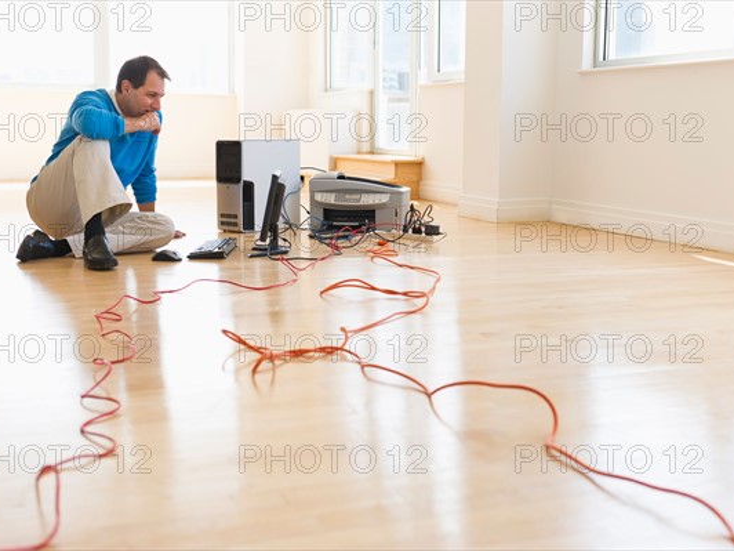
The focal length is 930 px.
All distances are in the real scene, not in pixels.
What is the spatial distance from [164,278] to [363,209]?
4.28ft

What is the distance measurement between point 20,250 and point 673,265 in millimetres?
2333

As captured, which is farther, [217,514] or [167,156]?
[167,156]

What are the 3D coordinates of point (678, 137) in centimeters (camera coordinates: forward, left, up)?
(394, -132, 58)

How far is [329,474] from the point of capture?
1.33m

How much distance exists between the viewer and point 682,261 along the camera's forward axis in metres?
3.43

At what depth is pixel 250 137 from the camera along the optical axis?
8422 millimetres

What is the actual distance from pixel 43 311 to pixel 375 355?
3.25ft

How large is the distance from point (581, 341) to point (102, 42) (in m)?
7.00

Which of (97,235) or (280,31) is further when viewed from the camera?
(280,31)

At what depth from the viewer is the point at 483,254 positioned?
3.59 m

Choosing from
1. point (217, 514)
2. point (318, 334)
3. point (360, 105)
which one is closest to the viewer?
point (217, 514)

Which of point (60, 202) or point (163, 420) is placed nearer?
point (163, 420)

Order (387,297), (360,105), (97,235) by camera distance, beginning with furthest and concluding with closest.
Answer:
(360,105) → (97,235) → (387,297)

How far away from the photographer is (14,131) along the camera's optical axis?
7890 mm

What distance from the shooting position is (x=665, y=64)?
397 centimetres

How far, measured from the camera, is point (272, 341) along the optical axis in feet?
6.96

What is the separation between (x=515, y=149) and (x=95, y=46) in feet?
15.9

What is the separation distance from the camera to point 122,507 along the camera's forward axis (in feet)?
3.97

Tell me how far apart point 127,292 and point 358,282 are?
69cm

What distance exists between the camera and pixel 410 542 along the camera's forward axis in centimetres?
111

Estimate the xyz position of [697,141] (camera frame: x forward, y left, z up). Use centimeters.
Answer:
(383, -136, 55)

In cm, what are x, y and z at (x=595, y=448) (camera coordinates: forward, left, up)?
(145, -36, -27)
